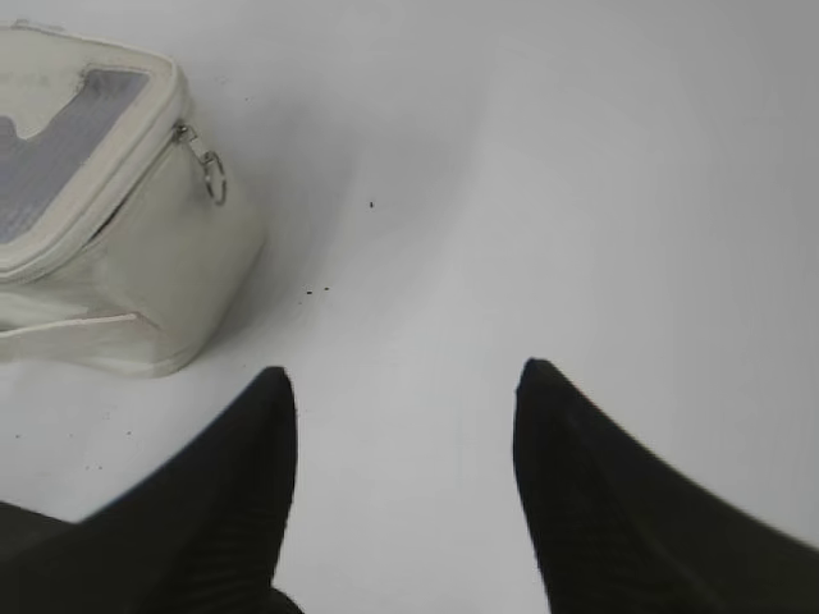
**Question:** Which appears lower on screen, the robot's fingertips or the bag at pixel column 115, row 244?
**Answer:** The robot's fingertips.

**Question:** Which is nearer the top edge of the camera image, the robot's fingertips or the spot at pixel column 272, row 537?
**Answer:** The robot's fingertips.

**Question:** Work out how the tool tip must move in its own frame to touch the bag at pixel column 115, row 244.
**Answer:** Left 0.130 meters, down 0.030 meters, forward 0.175 meters.

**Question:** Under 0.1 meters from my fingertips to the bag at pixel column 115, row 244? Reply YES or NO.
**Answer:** NO.

